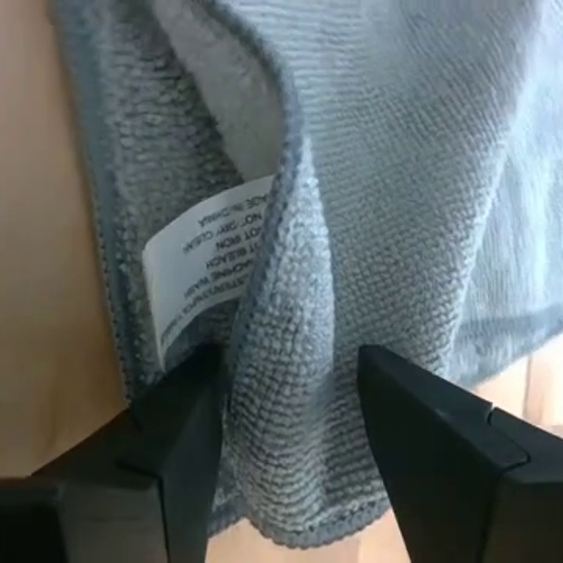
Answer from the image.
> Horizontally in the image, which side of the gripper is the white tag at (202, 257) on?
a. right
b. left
b
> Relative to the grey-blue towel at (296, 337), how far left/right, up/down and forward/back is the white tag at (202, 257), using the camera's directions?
left 1.8 centimetres; up 1.5 centimetres; forward 0.3 centimetres
